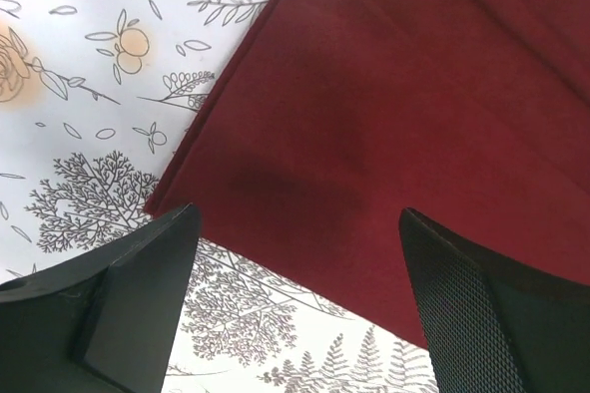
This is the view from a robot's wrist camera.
Increasing the gripper's distance from the maroon cloth at column 434, row 70 requires a lateral move to the left.
To line up with the gripper, the floral table cloth at column 118, row 22 should be shifted sideways, as seen in the image, to the right.
